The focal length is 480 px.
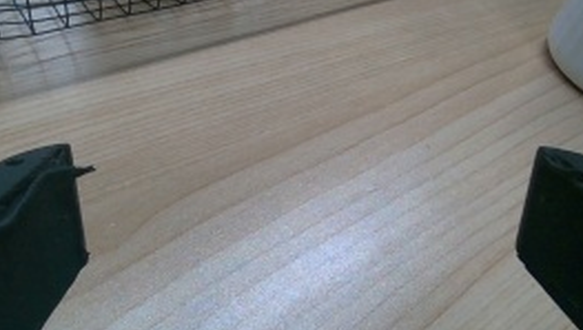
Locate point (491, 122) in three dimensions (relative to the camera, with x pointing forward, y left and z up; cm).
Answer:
(20.9, -8.5, 1.8)

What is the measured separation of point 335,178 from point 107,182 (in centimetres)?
7.8

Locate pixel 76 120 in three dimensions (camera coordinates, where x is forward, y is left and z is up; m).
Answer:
(0.169, 0.077, 0.016)

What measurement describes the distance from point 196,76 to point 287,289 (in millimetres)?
98

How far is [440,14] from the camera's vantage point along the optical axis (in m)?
0.261

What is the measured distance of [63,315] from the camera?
0.125 meters

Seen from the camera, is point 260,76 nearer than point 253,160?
No

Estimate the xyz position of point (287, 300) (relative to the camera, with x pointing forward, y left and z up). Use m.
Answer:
(0.140, 0.001, -0.039)

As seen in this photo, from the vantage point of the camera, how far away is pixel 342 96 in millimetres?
203

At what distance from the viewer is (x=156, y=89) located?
0.610ft

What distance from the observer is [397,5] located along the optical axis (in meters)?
0.259

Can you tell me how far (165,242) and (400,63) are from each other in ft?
0.457

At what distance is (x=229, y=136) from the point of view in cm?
17.7

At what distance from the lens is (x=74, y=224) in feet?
0.295

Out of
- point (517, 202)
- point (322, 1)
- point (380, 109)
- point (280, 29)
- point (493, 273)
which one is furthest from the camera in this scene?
point (322, 1)

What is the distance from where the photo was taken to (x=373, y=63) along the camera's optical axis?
0.222 m

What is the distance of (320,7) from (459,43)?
0.072 meters

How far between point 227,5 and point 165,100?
2.90 inches

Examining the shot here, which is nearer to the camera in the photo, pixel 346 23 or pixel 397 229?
pixel 397 229

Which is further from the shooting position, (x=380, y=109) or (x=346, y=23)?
(x=346, y=23)

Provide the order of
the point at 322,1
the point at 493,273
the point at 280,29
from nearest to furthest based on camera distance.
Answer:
the point at 493,273 < the point at 280,29 < the point at 322,1

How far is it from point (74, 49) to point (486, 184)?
6.74 inches

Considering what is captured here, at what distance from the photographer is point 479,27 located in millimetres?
259
